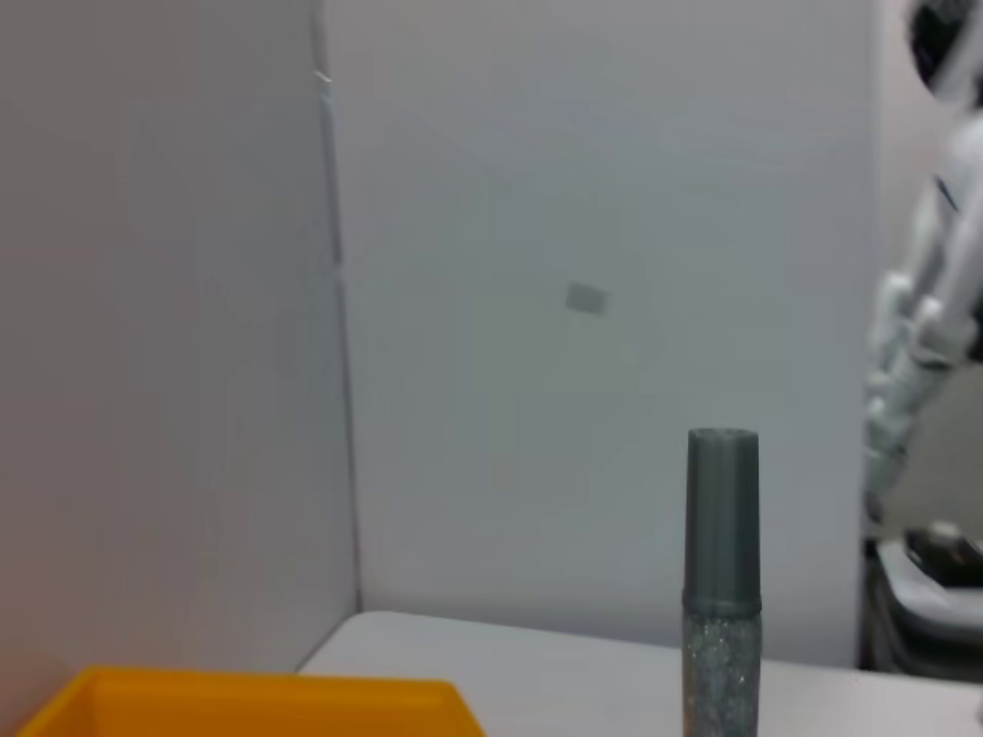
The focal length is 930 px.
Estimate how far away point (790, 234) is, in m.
0.669
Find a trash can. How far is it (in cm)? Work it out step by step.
Location: (244, 702)
Endpoints: (51, 701), (463, 701)
Span in the image = 463 - 51 = 412 px
Physical span: about 19.0 cm
Depth = focal length * physical span / span in the image = 930 * 19.0 / 412 = 42.9 cm
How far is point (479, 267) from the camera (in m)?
0.721
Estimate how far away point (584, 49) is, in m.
0.671
